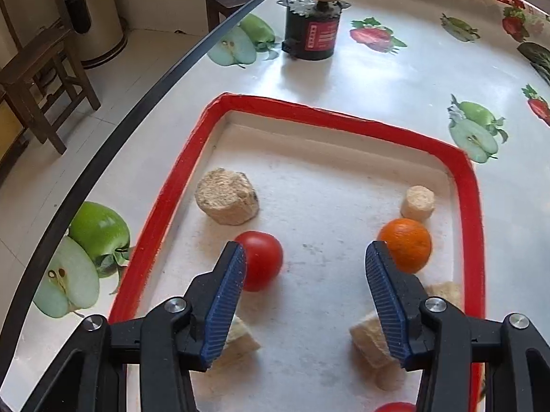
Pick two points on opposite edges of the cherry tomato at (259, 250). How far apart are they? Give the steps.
Actual size ~ 3.2 cm
Edges: (255, 230), (266, 286)
Size in the image = sqrt((266 - 255)**2 + (286 - 230)**2) = 57 px
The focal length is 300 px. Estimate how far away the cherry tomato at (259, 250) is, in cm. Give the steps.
Depth = focal length * actual size / size in the image = 300 * 3.2 / 57 = 16.8 cm
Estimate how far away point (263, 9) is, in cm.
31.3
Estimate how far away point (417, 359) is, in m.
0.06
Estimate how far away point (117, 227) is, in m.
0.17
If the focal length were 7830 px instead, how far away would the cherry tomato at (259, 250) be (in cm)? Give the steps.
Depth = focal length * actual size / size in the image = 7830 * 3.2 / 57 = 439.6 cm
